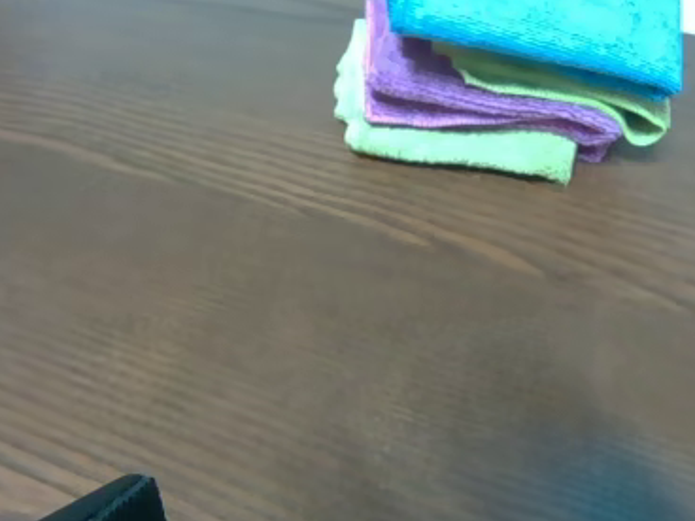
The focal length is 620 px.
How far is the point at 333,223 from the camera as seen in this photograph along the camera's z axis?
34.2 centimetres

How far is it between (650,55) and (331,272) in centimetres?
19.8

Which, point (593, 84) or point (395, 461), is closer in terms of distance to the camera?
point (395, 461)

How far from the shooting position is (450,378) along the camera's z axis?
0.868 feet

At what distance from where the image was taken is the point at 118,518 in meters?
0.088

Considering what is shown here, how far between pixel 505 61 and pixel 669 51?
8.5 cm

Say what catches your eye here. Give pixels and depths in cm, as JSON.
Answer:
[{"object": "purple cloth", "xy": [435, 87], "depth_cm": 33.9}, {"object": "lime-green cloth", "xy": [454, 144], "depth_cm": 36.1}]

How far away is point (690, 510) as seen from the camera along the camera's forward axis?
213 mm

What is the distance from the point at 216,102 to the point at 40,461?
0.264 meters

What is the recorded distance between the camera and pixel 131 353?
28.5cm

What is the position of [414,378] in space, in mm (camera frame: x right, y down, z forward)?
(30, 52, 266)

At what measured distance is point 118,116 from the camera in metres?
0.428

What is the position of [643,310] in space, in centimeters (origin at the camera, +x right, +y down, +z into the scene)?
(14.6, 2.4, 28.5)

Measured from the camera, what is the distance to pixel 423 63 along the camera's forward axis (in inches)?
13.52

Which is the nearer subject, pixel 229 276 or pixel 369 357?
pixel 369 357

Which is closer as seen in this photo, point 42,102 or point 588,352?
point 588,352

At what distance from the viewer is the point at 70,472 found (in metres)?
0.245

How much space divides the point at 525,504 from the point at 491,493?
0.013 metres
